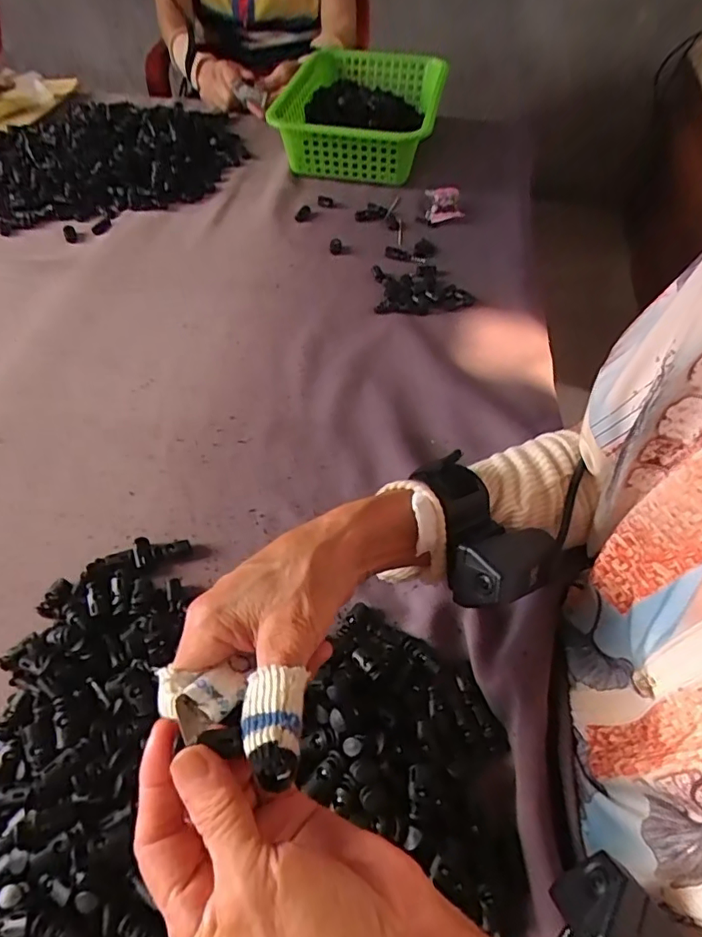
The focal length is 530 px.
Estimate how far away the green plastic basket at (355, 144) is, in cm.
80.4
